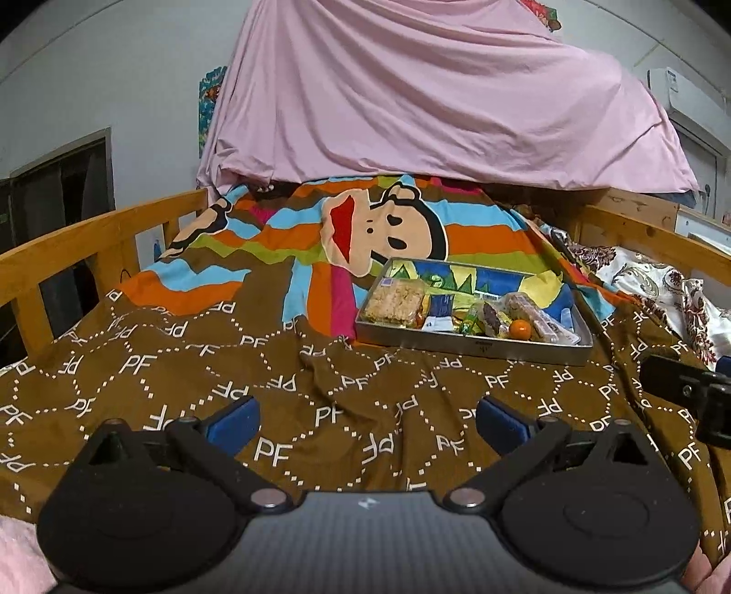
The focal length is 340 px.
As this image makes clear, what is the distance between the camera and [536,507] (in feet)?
0.168

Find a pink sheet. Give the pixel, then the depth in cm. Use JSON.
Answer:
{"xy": [434, 105], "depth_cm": 80.1}

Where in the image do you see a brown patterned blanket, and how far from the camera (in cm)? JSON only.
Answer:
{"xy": [320, 393], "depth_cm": 33.4}

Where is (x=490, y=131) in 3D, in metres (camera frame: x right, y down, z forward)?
(0.331, -0.503, 0.777)

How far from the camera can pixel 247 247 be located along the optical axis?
0.607 m

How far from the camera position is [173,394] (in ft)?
0.831

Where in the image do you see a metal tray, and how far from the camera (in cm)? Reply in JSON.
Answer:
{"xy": [475, 346], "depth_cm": 44.1}

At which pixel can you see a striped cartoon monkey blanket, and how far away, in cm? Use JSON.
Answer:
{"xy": [384, 229], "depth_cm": 72.5}

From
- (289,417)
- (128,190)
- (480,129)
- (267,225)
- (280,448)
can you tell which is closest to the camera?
(280,448)

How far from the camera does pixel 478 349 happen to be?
0.443m

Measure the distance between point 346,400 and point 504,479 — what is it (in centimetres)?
26.3

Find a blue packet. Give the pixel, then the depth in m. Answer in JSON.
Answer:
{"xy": [437, 311], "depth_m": 0.512}

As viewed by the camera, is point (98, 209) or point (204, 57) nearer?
point (204, 57)

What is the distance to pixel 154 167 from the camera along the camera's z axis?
1072mm

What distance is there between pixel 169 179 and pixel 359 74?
0.832 m

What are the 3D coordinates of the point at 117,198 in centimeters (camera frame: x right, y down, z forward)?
(-109.2, -51.8, 110.3)

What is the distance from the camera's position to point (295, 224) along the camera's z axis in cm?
73.2

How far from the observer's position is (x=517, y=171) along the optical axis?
807 millimetres

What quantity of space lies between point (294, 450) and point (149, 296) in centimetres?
33.3

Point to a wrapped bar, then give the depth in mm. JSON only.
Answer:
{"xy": [546, 326], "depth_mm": 446}

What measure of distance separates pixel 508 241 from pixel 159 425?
76.1 cm

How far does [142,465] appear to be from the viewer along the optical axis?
0.198 ft

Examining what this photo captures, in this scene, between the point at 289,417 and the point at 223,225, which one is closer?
the point at 289,417
